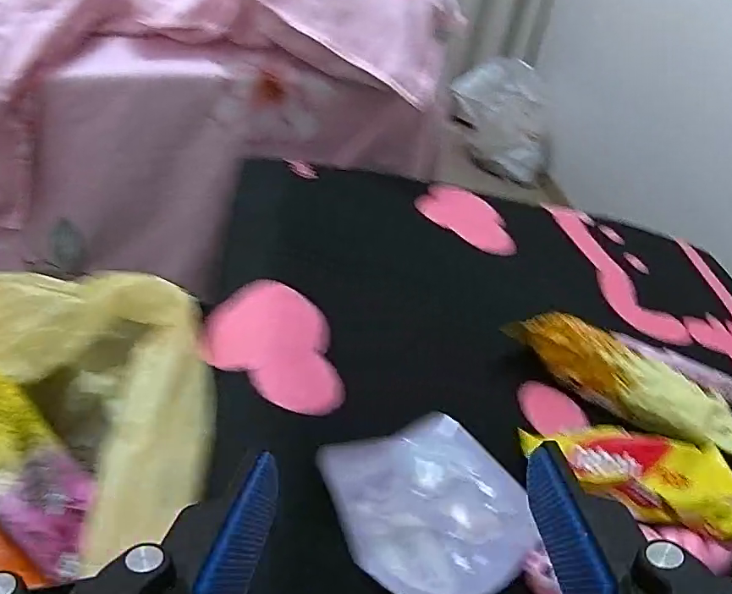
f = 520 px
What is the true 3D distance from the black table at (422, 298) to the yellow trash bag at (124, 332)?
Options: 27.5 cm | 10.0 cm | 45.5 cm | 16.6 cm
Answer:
16.6 cm
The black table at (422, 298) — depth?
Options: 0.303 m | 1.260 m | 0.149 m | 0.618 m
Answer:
0.303 m
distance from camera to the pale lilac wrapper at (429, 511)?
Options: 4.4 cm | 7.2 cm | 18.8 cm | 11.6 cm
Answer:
18.8 cm
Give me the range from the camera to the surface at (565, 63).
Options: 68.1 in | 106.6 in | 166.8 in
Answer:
68.1 in
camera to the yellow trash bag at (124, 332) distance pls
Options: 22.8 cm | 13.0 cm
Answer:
22.8 cm
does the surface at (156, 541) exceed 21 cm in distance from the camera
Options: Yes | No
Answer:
No
